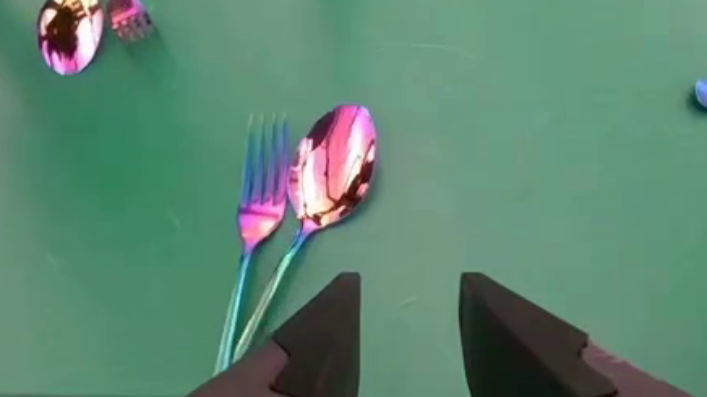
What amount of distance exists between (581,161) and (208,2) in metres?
0.249

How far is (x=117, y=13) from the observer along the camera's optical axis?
34.3 cm

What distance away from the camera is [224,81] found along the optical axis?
1.013 feet

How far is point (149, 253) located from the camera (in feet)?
0.859

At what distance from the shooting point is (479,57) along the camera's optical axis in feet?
0.969

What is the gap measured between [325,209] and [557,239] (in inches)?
4.30

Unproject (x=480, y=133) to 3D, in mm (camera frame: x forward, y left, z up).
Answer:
(272, -66, 34)

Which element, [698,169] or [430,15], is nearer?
[698,169]

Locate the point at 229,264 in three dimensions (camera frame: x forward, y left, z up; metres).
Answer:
(0.254, 0.060, -0.032)

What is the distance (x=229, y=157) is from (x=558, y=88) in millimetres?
181

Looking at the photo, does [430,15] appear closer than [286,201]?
No

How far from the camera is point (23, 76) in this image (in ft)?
1.081

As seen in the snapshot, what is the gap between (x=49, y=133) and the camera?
1.002ft

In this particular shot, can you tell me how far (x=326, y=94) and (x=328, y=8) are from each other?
0.067m

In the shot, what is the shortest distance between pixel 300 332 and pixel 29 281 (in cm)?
24.3

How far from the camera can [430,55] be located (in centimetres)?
30.0

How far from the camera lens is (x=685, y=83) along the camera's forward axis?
0.891ft

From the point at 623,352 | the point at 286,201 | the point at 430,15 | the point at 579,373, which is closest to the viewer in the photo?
the point at 579,373

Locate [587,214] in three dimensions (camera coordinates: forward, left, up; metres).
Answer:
(0.245, -0.111, -0.008)

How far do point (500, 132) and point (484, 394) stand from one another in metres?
0.203

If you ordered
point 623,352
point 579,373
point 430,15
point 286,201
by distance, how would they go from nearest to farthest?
point 579,373, point 623,352, point 286,201, point 430,15

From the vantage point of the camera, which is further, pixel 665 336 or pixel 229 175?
pixel 229 175

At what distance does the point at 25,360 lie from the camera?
243 millimetres
